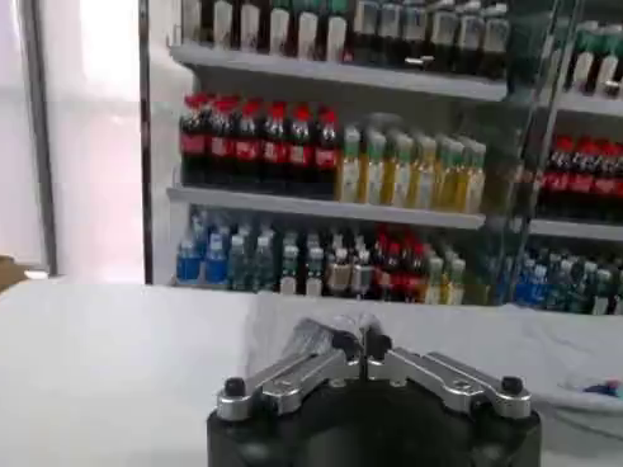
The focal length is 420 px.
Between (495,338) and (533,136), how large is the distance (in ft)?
2.65

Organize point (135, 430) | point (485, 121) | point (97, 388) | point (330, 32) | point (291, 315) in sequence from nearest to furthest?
1. point (135, 430)
2. point (97, 388)
3. point (291, 315)
4. point (330, 32)
5. point (485, 121)

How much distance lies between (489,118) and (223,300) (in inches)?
42.49

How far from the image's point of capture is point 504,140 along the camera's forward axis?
1.12m

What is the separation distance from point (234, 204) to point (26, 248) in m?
1.24

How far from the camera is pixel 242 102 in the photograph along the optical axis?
121.9cm

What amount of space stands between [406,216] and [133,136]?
1.18 metres

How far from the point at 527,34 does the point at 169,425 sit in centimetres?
119.3

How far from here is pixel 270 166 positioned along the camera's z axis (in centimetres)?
115.2

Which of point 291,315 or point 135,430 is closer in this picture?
point 135,430

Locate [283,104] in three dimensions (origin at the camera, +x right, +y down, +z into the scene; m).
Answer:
(-0.084, -0.397, 1.303)

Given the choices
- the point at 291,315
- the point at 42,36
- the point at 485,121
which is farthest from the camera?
the point at 42,36

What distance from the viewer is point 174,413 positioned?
0.27m

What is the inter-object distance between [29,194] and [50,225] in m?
0.14

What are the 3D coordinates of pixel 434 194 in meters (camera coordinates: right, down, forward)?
(0.355, -0.111, 1.188)

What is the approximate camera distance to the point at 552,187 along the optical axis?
1.19 m

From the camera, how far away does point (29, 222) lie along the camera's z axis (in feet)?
5.96

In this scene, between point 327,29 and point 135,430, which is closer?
point 135,430

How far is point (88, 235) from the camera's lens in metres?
1.84

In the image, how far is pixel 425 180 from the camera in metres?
1.16

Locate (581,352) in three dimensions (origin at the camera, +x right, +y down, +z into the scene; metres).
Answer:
(0.255, 0.112, 0.376)

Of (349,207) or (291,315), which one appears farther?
(349,207)

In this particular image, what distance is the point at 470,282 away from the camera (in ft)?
4.12
